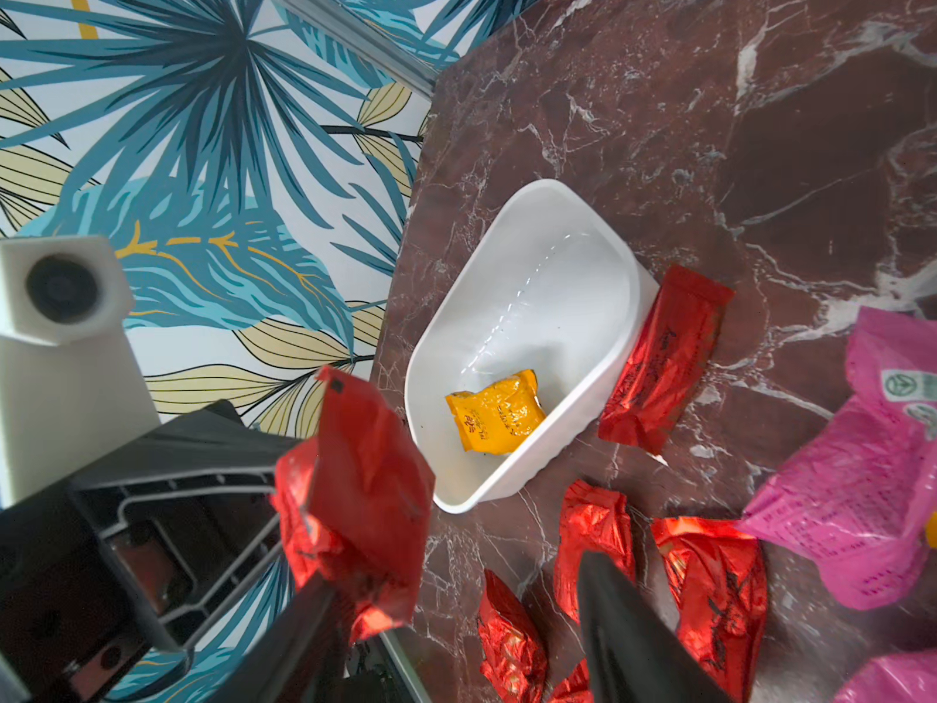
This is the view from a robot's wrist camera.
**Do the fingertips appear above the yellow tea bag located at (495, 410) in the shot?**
no

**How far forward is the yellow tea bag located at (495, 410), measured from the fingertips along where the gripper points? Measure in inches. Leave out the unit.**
8

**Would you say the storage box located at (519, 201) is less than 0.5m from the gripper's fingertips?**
yes

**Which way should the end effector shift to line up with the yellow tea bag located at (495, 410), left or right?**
right

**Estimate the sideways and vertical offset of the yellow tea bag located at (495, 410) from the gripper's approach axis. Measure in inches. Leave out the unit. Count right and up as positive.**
[1, -4]

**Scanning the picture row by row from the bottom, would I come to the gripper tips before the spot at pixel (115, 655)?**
no

